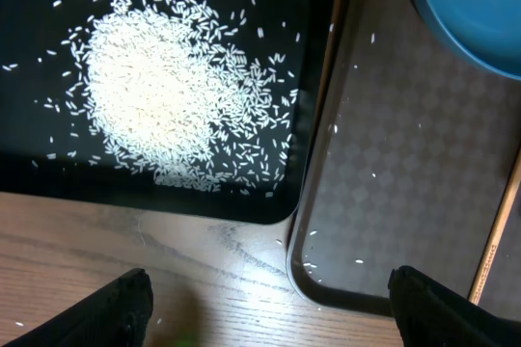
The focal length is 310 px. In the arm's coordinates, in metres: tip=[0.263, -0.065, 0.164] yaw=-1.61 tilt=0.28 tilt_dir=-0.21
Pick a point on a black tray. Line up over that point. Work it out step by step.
Black tray: pixel (1, 121)
Where the gripper would land: (256, 177)
Offset right in the picture ≈ -0.206 m
Offset up in the picture ≈ 0.043 m
Picture right, in the arm's axes = (cos(yaw), sin(yaw)) = (cos(-1.61), sin(-1.61)) = (-0.039, -0.999)
Picture up, in the arm's axes = (-sin(yaw), cos(yaw)) = (0.999, -0.039)
Move = offset right × picture right + offset up × picture up = -0.206 × (-0.039, -0.999) + 0.043 × (0.999, -0.039) = (0.051, 0.204) m
Target = tip + move = (0.263, -0.065) + (0.051, 0.204) = (0.314, 0.139) m
Length of the move = √(0.051² + 0.204²) = 0.210 m
Lined up before the move (within 0.02 m)? 0.210 ≥ 0.02, so no
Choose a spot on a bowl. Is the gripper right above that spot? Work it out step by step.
Bowl: pixel (511, 35)
Where the gripper would land: (256, 177)
Offset right in the picture ≈ 0.201 m
Offset up in the picture ≈ 0.117 m
Picture right, in the arm's axes = (cos(yaw), sin(yaw)) = (cos(-1.61), sin(-1.61)) = (-0.039, -0.999)
Picture up, in the arm's axes = (-sin(yaw), cos(yaw)) = (0.999, -0.039)
Move = offset right × picture right + offset up × picture up = 0.201 × (-0.039, -0.999) + 0.117 × (0.999, -0.039) = (0.109, -0.205) m
Target = tip + move = (0.263, -0.065) + (0.109, -0.205) = (0.372, -0.270) m
Length of the move = √(0.109² + (-0.205)²) = 0.232 m
Lined up (within 0.02 m)? 0.232 ≥ 0.02, so no
